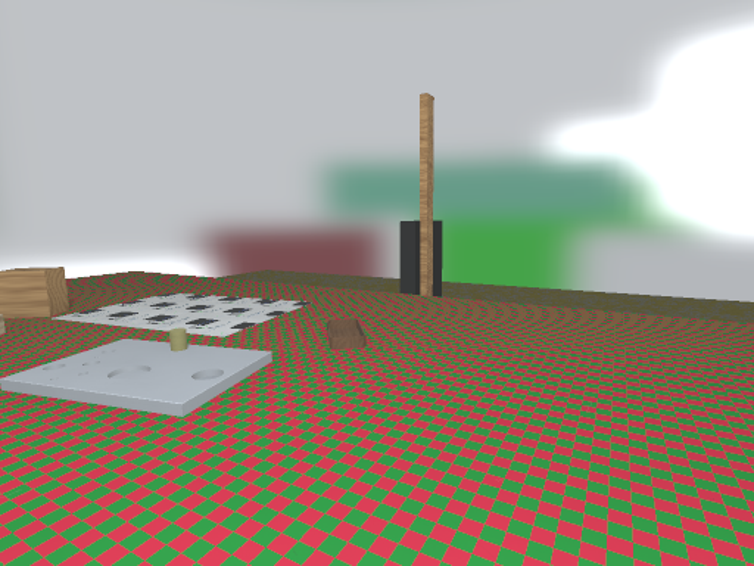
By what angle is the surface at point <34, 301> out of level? 90 deg.
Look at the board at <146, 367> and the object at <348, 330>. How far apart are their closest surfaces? 2.5 inches.
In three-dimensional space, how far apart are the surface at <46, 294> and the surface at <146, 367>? 14.1 inches.
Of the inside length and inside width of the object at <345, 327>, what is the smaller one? 1.4 inches.
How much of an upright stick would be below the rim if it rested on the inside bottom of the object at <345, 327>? 0.4 inches.
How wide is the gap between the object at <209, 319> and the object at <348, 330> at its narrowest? 4.0 inches.
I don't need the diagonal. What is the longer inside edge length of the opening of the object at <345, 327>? 3.0 inches.
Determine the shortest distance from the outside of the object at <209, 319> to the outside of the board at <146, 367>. 2.4 inches.
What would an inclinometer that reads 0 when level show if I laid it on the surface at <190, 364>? 1 deg.
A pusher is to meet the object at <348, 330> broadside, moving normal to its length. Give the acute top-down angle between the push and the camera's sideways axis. 9 deg.
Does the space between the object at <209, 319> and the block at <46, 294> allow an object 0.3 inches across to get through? Yep.
